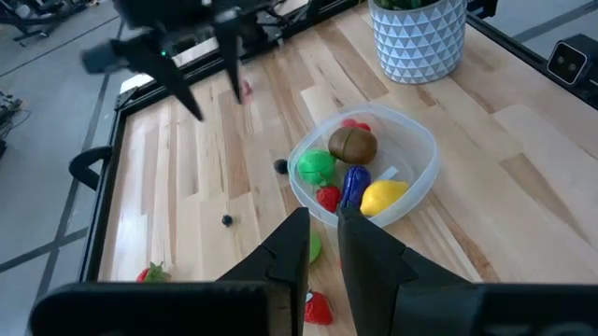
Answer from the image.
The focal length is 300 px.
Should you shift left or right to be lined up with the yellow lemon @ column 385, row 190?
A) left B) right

B

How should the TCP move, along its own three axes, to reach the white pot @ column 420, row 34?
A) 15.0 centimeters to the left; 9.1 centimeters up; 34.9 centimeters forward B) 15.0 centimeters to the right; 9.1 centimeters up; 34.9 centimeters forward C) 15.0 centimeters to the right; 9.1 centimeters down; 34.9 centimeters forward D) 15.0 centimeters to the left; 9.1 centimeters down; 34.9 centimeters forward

B

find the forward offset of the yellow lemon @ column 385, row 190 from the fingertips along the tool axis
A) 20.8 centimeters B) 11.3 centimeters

A

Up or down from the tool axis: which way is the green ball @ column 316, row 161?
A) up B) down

B

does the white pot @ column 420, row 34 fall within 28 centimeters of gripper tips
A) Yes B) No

B

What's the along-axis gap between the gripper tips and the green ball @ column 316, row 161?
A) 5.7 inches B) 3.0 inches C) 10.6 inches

C

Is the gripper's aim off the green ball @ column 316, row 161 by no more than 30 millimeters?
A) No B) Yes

A

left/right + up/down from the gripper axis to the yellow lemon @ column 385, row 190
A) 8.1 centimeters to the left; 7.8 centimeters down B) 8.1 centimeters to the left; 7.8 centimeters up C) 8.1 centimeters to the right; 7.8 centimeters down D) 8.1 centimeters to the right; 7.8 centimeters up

C

